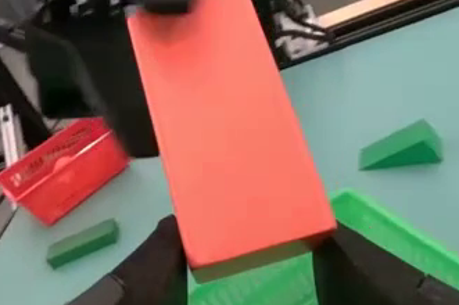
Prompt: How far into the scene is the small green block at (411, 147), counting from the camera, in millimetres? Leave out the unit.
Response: 343

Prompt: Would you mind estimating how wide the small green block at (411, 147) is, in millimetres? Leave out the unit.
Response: 29

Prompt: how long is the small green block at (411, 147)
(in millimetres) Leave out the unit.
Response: 57

